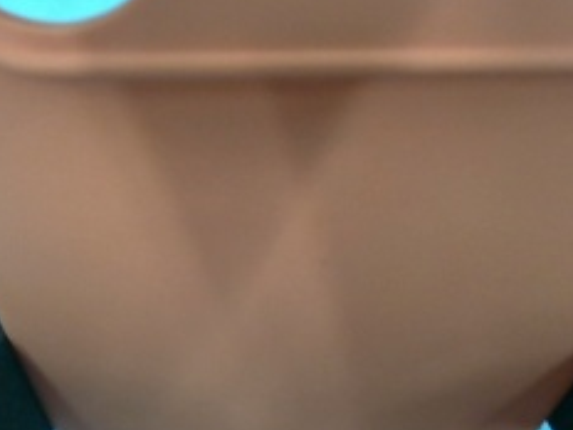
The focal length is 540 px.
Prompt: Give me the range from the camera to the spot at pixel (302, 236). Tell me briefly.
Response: Seen from the camera, the spot at pixel (302, 236) lies at a depth of 5.1cm.

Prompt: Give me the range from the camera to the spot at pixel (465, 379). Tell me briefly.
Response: Seen from the camera, the spot at pixel (465, 379) lies at a depth of 7.0cm.

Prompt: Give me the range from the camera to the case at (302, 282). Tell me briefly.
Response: Seen from the camera, the case at (302, 282) lies at a depth of 5.5cm.

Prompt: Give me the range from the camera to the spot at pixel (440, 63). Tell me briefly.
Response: Seen from the camera, the spot at pixel (440, 63) lies at a depth of 4.1cm.

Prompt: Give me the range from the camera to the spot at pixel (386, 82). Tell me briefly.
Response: Seen from the camera, the spot at pixel (386, 82) lies at a depth of 4.1cm.

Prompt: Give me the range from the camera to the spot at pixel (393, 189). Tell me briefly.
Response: Seen from the camera, the spot at pixel (393, 189) lies at a depth of 4.8cm.

